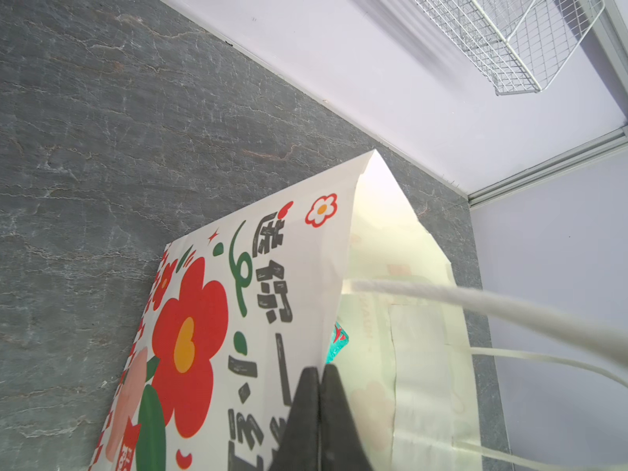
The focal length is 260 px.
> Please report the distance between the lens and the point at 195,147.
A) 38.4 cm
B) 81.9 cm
A
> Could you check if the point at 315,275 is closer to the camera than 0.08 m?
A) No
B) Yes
A
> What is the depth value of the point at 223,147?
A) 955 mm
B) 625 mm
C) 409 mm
C
